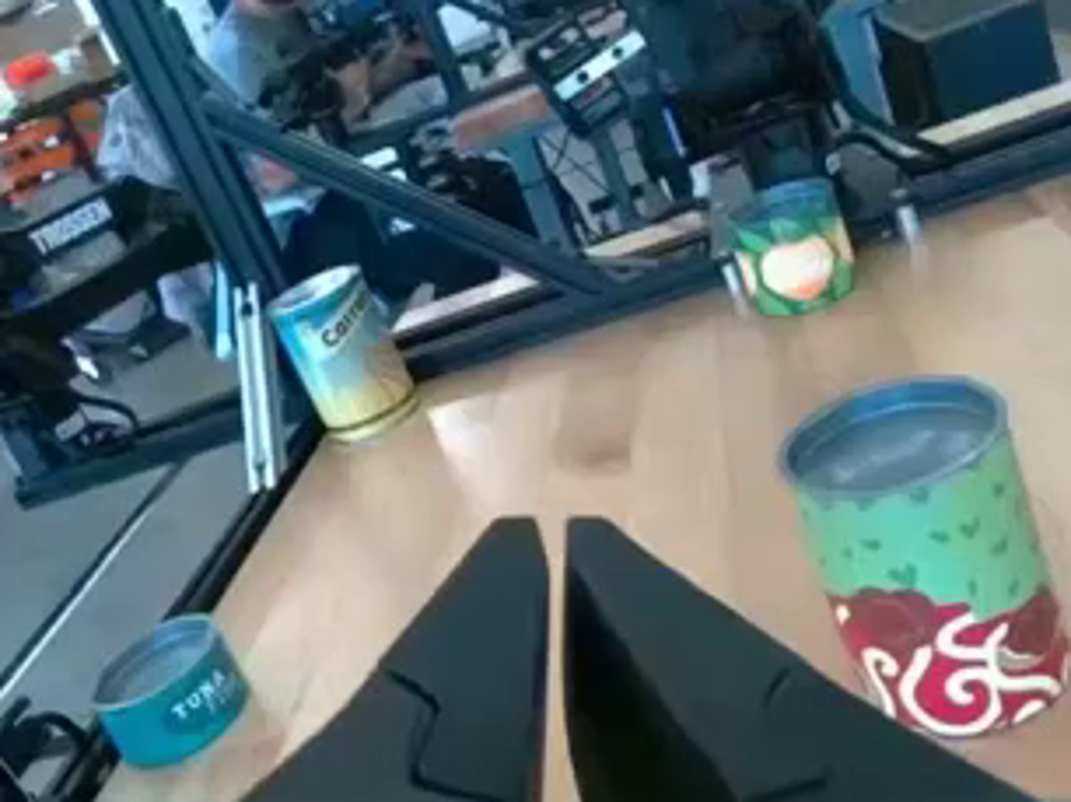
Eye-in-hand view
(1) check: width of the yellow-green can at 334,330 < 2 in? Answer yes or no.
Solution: No
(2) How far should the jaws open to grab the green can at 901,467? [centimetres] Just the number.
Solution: 5.7
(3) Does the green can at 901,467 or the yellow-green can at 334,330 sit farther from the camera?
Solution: yellow-green can
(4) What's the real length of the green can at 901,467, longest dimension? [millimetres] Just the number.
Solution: 103
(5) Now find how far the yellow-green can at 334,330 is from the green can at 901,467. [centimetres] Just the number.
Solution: 46.4
